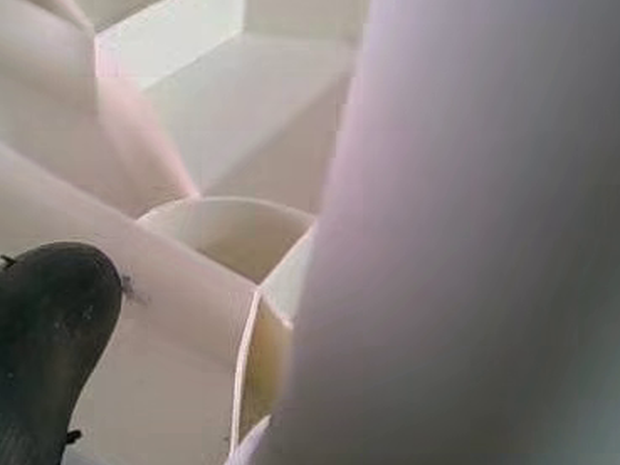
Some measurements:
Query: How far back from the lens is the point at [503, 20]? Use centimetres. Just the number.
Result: 4.4
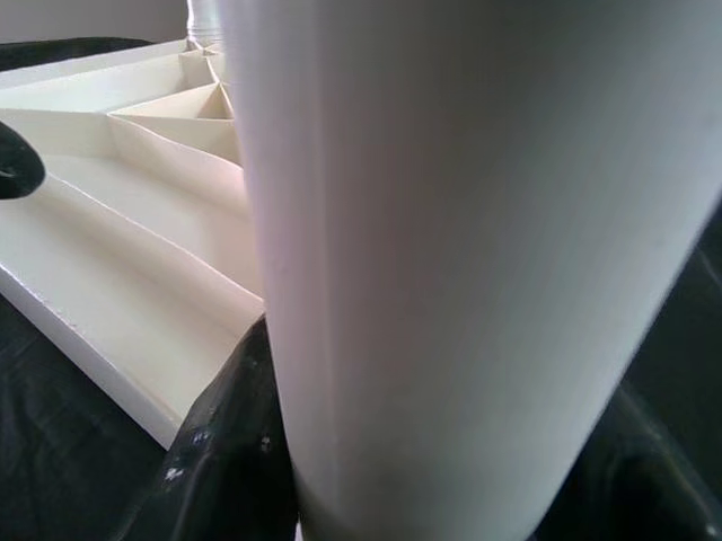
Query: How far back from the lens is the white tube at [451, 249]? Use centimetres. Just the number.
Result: 4.7
